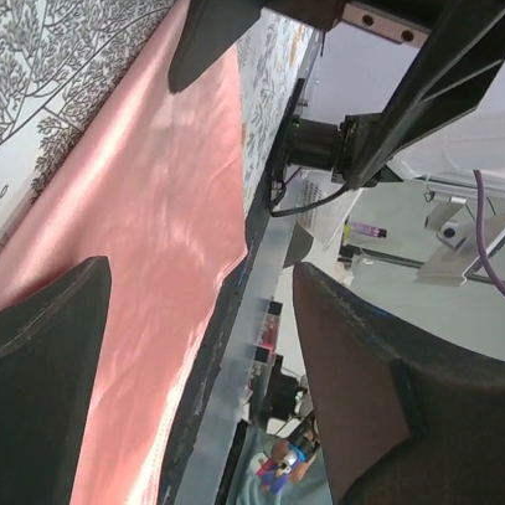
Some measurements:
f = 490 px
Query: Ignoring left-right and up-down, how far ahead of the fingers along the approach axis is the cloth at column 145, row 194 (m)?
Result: 0.060 metres
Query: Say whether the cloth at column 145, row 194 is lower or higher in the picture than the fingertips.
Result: higher
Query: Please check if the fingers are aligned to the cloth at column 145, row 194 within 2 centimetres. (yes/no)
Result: no
